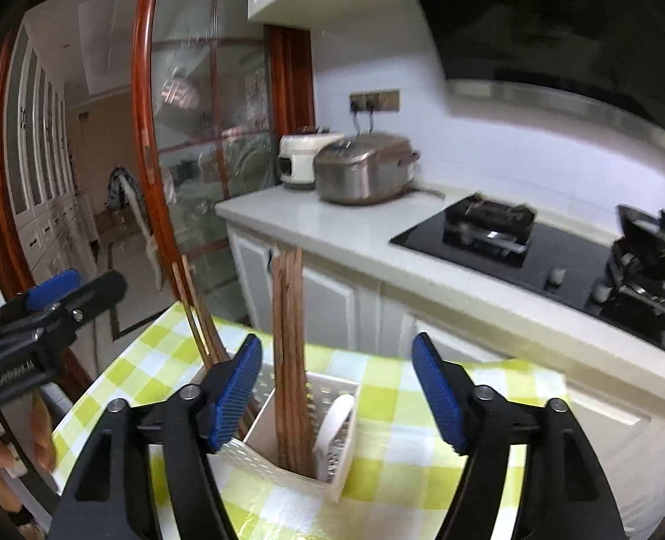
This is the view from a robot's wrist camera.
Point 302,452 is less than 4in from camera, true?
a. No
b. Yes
a
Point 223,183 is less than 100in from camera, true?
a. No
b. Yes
b
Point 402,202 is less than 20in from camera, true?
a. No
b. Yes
a
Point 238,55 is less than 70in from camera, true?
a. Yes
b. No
a
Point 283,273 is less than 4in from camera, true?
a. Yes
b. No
b
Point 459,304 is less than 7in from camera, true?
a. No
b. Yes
a
